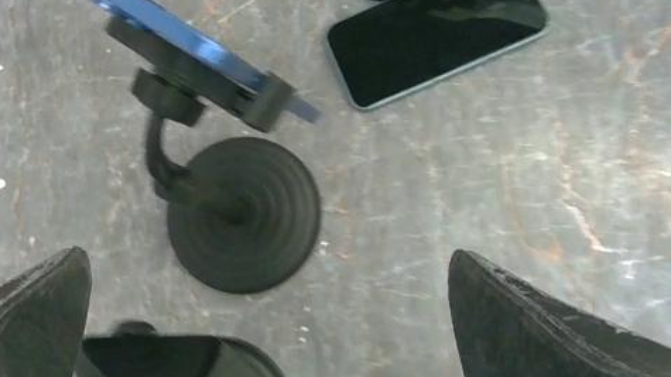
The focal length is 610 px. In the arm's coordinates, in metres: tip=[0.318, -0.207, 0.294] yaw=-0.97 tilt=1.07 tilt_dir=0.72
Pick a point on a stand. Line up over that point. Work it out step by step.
Stand: at (240, 195)
Spot straight below the gripper: (367, 285)
Gap right in the picture ~ -0.085 m
Gap up in the picture ~ 0.064 m
Picture right, in the arm's axes = (cos(yaw), sin(yaw)) = (cos(-0.97), sin(-0.97)) = (0.565, -0.825)
Picture up, in the arm's axes = (-sin(yaw), cos(yaw)) = (0.825, 0.565)
Move = gap right * picture right + gap up * picture up = -0.085 * (0.565, -0.825) + 0.064 * (0.825, 0.565) = (0.005, 0.106) m
New position = tip + move = (0.318, -0.207) + (0.005, 0.106) = (0.323, -0.101) m
Distance to move = sqrt(0.005**2 + 0.106**2) = 0.106 m
Lined up before moving (within 0.02 m)? 0.106 >= 0.02, so no
